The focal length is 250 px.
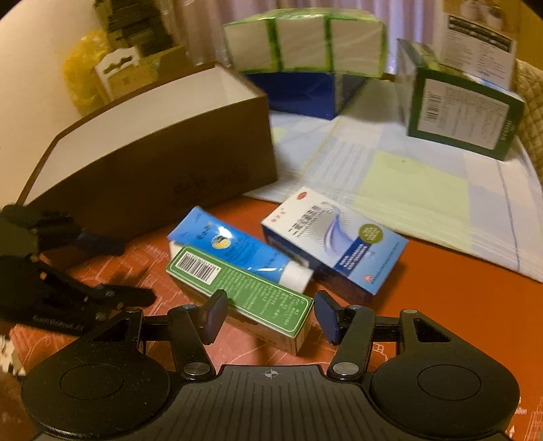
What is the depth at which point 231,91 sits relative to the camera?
35.7 centimetres

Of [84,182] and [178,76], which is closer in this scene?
[84,182]

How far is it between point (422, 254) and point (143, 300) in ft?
0.863

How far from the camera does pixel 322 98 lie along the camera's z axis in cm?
36.6

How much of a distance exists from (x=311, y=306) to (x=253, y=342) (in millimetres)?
79

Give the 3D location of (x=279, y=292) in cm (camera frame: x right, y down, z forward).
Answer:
(0.5, 3.7, 15.9)

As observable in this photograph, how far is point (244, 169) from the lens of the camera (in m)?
0.283

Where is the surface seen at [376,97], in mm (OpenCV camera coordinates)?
(218, -286, 438)

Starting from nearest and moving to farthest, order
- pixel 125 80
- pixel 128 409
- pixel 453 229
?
pixel 128 409, pixel 453 229, pixel 125 80

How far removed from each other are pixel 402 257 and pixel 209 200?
224 millimetres

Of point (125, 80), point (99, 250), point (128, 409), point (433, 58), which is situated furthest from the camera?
point (125, 80)

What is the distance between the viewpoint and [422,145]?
331mm

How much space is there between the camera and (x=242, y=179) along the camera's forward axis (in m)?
0.292

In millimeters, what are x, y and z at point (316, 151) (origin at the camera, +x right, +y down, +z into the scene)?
(64, -117, 340)

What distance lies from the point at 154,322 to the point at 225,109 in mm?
205

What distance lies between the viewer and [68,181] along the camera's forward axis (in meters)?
0.196

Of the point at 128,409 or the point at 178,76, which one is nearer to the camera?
the point at 128,409

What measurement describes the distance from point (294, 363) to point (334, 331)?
0.361 ft

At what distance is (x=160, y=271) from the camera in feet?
0.840

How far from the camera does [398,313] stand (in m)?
0.195

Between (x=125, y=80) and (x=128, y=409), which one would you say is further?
(x=125, y=80)

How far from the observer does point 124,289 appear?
0.539ft

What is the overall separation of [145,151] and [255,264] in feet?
0.499
